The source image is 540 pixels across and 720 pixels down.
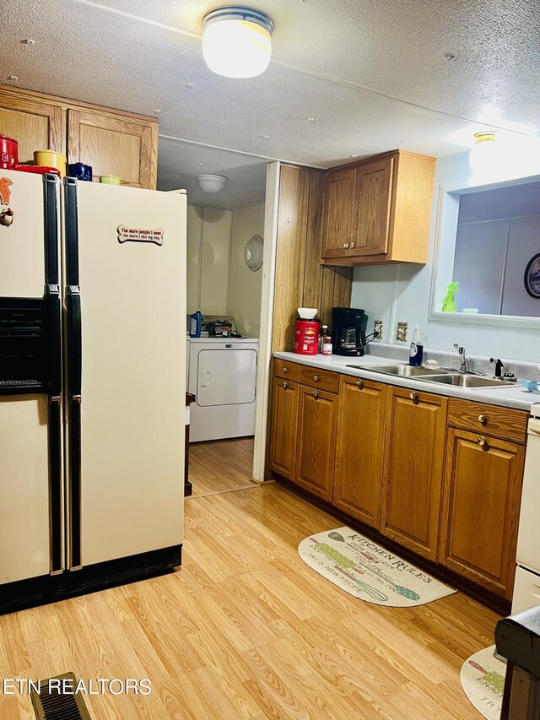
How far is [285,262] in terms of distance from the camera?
3676 millimetres

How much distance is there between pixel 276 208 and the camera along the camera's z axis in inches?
141

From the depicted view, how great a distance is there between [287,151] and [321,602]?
2.57 meters

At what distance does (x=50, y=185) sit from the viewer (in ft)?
6.68

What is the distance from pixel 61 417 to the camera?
2178mm

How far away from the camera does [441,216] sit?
325 cm

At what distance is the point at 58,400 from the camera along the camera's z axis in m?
2.15

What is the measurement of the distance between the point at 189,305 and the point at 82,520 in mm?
3483

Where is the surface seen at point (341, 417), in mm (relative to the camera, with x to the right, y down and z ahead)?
(422, 340, 3105)

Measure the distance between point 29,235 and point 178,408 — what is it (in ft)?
3.20

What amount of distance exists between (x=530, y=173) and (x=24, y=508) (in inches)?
115

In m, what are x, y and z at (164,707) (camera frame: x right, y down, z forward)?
(-0.34, 1.12, 1.68)

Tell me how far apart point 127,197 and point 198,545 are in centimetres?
179

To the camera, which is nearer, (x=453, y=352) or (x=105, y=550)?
(x=105, y=550)

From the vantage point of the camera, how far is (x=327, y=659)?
6.40 feet

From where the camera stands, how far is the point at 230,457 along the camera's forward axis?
4332 mm

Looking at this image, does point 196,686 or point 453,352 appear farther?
point 453,352

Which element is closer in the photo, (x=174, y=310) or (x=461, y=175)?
(x=174, y=310)

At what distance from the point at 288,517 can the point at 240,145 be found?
230 centimetres

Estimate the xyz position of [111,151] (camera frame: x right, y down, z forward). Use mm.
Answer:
(-799, -1053, 2650)

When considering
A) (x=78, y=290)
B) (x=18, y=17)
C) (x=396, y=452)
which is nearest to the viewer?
(x=18, y=17)

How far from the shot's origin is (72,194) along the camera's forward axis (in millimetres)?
2082

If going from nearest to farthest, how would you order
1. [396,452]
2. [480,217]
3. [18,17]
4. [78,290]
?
[18,17]
[78,290]
[396,452]
[480,217]
